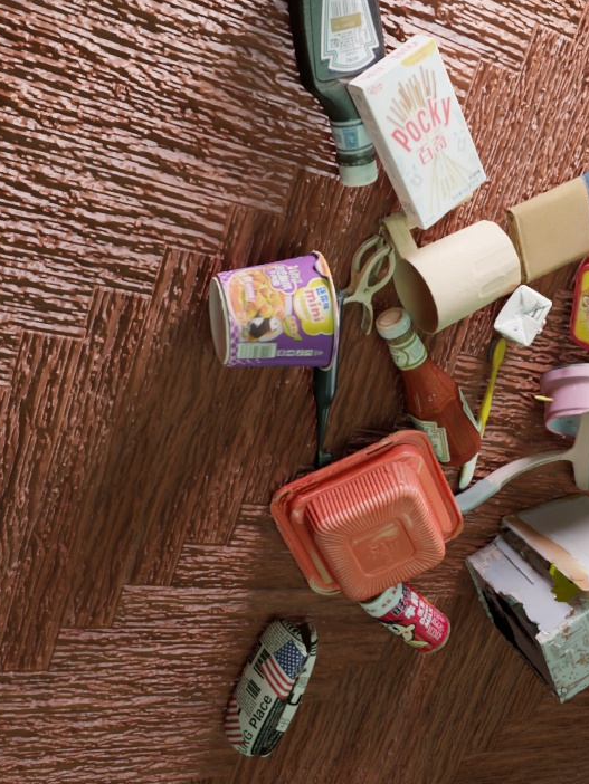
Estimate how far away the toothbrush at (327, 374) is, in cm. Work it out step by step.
Opposite edges: (339, 300), (331, 461)
Real span parallel to the image plane ≈ 16.2 cm
Apparent span = sqrt((339 - 331)^2 + (461 - 300)^2) = 161 px
Focal length ≈ 1030 px
Distance from the camera = focal length * real span / apparent span = 1030 * 16.2 / 161 = 103.6 cm
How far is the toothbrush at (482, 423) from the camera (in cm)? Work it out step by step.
Opposite edges: (501, 338), (462, 489)
Real span parallel to the image plane ≈ 17.9 cm
Apparent span = sqrt((501 - 462)^2 + (489 - 338)^2) = 156 px
Distance from the camera = focal length * real span / apparent span = 1030 * 17.9 / 156 = 118.2 cm
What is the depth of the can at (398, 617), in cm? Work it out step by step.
Opposite edges: (381, 593), (445, 643)
Real span parallel to the image plane ≈ 9.5 cm
Apparent span = sqrt((445 - 381)^2 + (643 - 593)^2) = 81 px
Distance from the camera = focal length * real span / apparent span = 1030 * 9.5 / 81 = 120.8 cm
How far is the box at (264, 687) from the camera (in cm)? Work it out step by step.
Opposite edges: (304, 620), (241, 754)
Real span parallel to the image plane ≈ 16.3 cm
Apparent span = sqrt((304 - 241)^2 + (754 - 620)^2) = 148 px
Distance from the camera = focal length * real span / apparent span = 1030 * 16.3 / 148 = 113.4 cm
